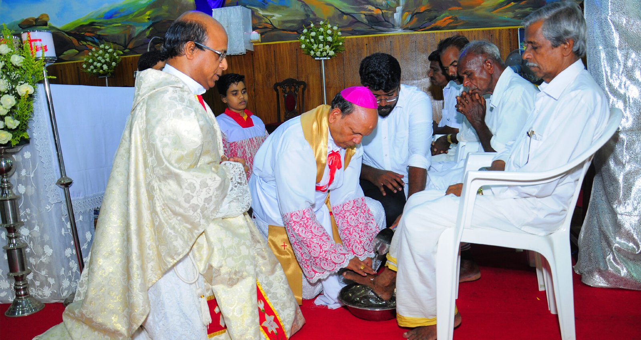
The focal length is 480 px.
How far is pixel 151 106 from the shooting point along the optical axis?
7.19ft

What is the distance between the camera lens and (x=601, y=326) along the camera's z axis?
2527 mm

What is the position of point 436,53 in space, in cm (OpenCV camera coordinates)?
(123, -125, 517)

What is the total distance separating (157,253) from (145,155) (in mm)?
453

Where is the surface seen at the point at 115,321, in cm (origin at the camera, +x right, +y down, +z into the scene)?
(-95, 70, 223)

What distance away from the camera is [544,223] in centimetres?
230

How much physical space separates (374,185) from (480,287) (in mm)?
1146

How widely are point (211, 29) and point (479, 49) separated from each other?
6.55 ft

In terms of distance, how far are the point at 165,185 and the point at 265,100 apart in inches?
257

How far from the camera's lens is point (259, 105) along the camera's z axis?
8.59 meters

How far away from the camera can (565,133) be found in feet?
7.30

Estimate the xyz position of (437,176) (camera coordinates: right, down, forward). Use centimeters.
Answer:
(92, 5, 378)

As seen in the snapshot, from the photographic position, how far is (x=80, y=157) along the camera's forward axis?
10.9 feet

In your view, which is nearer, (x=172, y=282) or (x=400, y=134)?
(x=172, y=282)

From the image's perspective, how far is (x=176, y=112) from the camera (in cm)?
217

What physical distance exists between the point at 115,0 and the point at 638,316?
9.20m

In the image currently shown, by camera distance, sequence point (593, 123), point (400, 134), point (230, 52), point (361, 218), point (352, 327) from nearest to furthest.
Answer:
point (593, 123) < point (352, 327) < point (361, 218) < point (400, 134) < point (230, 52)

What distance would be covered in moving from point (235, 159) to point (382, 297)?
3.78 feet

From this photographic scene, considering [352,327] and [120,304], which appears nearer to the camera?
[120,304]

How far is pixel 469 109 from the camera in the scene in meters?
3.53

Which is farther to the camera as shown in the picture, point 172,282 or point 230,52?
point 230,52

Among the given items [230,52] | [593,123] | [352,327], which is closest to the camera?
[593,123]

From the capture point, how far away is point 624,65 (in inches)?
119
